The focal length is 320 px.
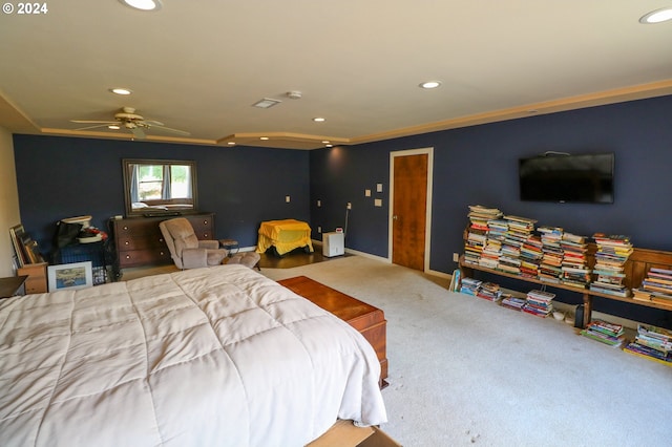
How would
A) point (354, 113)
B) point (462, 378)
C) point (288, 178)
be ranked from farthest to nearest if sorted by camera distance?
point (288, 178)
point (354, 113)
point (462, 378)

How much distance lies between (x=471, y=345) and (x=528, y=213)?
1.98m

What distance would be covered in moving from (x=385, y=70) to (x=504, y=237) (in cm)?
258

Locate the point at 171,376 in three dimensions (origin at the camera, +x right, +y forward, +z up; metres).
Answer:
(-0.62, 1.21, -0.57)

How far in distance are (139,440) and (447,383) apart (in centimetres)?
207

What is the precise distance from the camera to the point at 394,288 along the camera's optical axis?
4.56 meters

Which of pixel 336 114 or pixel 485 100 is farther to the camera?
pixel 336 114

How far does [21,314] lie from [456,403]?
8.80ft

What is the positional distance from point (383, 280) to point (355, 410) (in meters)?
3.39

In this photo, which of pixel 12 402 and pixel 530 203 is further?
pixel 530 203

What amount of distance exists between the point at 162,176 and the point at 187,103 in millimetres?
3060

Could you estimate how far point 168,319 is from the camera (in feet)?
5.56

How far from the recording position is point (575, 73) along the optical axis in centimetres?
257

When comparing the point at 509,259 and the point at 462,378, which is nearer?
the point at 462,378

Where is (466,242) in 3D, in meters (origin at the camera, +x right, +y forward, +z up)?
(1.74, 4.32, -0.26)

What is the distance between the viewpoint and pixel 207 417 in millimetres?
1141

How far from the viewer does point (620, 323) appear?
3336 mm

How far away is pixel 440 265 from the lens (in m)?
5.07

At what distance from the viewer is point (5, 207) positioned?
4.08 meters

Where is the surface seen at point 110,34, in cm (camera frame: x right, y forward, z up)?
(-127, 182, 107)

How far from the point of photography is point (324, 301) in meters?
2.48

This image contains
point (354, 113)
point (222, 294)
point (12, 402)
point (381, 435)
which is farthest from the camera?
point (354, 113)

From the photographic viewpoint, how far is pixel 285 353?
4.64 ft
